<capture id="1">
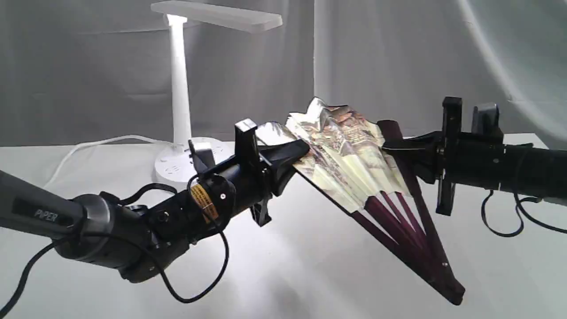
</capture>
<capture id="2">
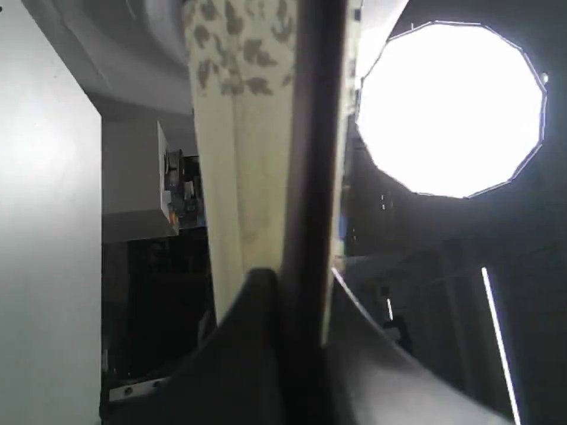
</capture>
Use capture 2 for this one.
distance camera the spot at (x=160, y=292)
Around 4.07m.

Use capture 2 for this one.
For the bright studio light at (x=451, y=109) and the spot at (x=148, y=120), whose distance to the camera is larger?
The bright studio light at (x=451, y=109) is deeper.

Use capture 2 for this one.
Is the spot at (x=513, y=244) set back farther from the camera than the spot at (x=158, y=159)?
yes

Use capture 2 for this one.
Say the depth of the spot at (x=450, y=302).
Roughly 5.20m.

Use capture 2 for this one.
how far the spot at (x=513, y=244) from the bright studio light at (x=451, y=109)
Around 2.16m, point to point.

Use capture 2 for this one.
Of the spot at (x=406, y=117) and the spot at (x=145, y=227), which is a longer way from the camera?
the spot at (x=406, y=117)

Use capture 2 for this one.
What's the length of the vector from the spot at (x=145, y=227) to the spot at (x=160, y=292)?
About 1.61m apart.

